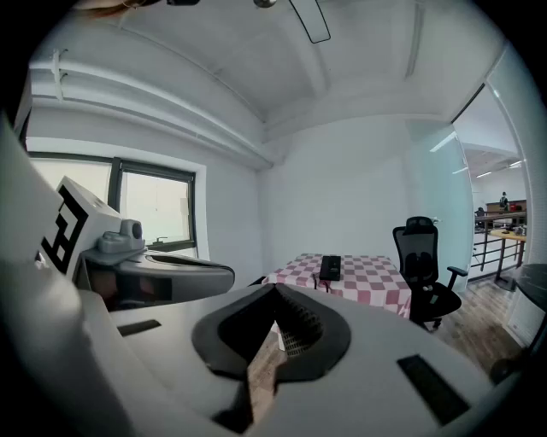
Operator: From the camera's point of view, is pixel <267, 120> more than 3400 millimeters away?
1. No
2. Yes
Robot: 1. No
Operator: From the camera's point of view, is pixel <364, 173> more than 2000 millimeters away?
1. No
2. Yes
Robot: 1. No
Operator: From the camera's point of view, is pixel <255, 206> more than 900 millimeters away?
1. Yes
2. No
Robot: 1. Yes
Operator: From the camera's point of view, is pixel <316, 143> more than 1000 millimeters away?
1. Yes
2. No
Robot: 1. Yes
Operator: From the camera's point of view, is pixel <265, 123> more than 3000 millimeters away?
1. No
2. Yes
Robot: 1. No
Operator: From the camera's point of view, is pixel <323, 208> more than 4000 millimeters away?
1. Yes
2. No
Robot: 2. No
